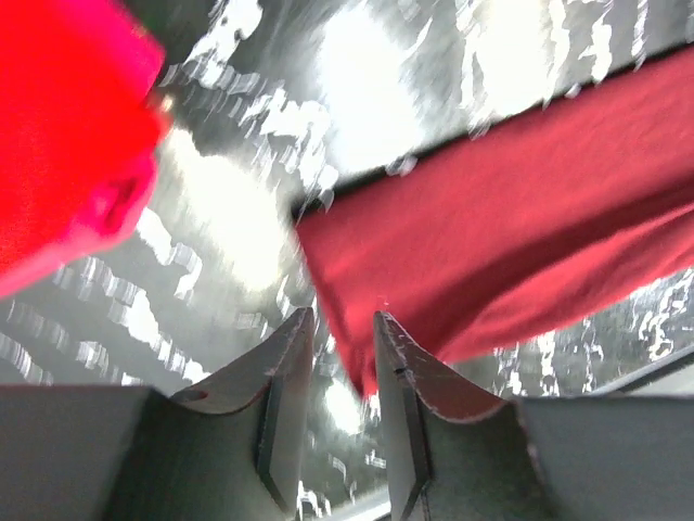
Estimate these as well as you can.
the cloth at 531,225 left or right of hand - right
